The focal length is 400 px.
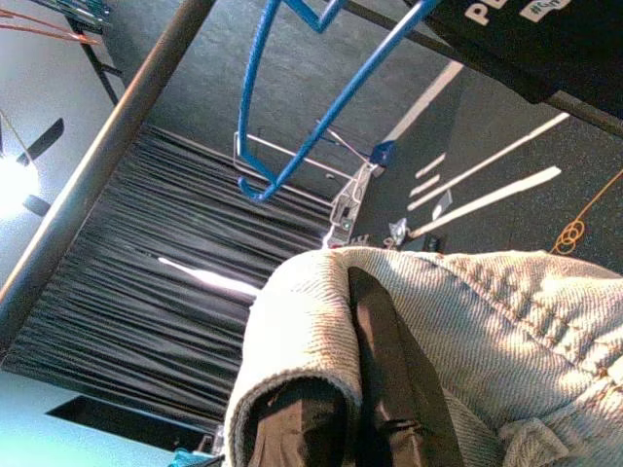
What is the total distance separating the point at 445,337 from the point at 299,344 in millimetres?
51

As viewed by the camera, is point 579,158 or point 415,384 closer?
point 415,384

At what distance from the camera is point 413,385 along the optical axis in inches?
2.52

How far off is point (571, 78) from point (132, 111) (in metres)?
0.605

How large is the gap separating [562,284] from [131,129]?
10.47 inches

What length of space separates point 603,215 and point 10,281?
111.9cm

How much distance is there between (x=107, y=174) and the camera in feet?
0.844

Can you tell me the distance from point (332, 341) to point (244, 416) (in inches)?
0.77

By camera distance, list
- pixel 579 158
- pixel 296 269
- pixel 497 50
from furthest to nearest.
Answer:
pixel 579 158 > pixel 497 50 > pixel 296 269

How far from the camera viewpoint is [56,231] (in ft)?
0.769

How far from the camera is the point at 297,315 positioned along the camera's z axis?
0.239 ft

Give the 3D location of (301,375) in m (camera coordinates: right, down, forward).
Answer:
(-0.002, 0.022, 0.062)

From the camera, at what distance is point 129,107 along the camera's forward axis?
26.5cm

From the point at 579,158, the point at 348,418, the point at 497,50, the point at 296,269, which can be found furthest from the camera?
the point at 579,158

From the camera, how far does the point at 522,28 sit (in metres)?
0.544

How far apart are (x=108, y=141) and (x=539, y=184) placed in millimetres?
1239

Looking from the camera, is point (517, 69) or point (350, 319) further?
point (517, 69)

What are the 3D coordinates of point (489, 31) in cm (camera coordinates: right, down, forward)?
(25.3, -29.5, 57.3)

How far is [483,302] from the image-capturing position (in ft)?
0.325

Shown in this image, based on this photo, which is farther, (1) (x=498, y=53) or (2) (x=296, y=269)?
(1) (x=498, y=53)

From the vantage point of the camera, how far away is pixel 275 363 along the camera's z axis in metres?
0.064

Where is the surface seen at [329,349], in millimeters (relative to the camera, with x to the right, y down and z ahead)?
(2, 19, 65)

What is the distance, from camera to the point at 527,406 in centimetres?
9.1
